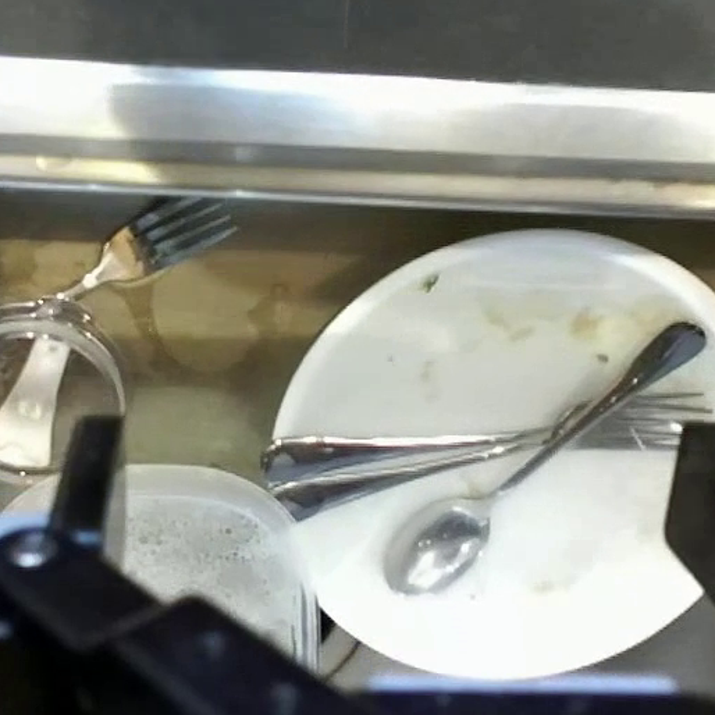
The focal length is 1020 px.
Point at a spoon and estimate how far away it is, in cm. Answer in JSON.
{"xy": [440, 540], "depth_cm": 47.0}
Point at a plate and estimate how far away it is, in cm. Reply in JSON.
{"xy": [501, 327], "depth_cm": 44.6}
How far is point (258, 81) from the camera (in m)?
0.292
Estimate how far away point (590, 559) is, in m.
0.479
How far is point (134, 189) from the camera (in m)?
0.305
